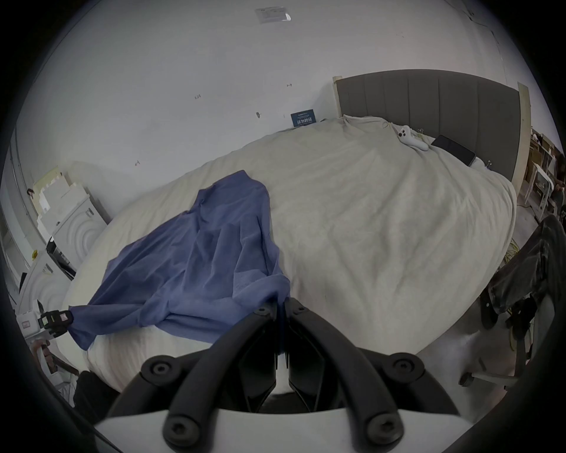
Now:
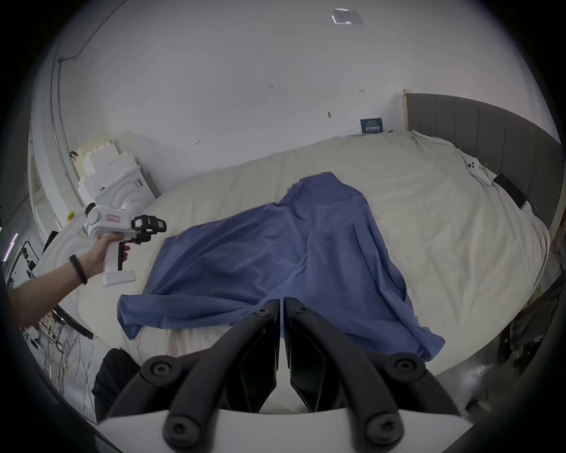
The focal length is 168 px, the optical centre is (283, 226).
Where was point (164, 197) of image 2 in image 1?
[112, 223]
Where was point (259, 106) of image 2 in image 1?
[189, 117]
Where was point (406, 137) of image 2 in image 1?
[336, 122]
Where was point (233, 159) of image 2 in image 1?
[171, 174]
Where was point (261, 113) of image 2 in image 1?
[192, 124]
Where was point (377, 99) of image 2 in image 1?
[307, 91]
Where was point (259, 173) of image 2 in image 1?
[187, 185]
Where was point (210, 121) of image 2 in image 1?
[146, 140]
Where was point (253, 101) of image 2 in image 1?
[183, 113]
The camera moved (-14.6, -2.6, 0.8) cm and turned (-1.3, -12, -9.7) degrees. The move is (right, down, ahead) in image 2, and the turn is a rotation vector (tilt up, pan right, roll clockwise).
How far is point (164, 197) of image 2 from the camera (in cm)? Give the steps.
In image 1: (112, 223)
Lens distortion: too large to triangulate
Estimated depth ≈ 101.3 cm
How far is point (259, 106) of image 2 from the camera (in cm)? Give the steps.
In image 1: (189, 117)
Lens distortion: too large to triangulate
Estimated depth ≈ 93.7 cm
